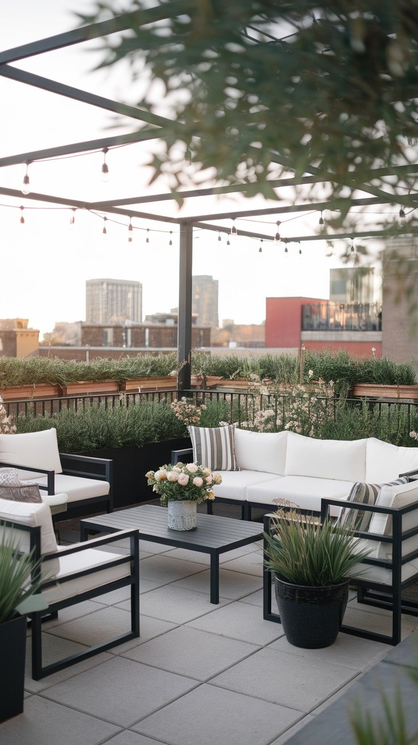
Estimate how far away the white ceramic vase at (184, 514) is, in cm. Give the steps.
Endpoints: (182, 500), (182, 531)
Actual span ≈ 22.4 cm
Span in pixels = 531 - 500 = 31 px
Focal length ≈ 710 px
Distance = focal length * actual span / span in pixels = 710 * 22.4 / 31 = 513.0 cm
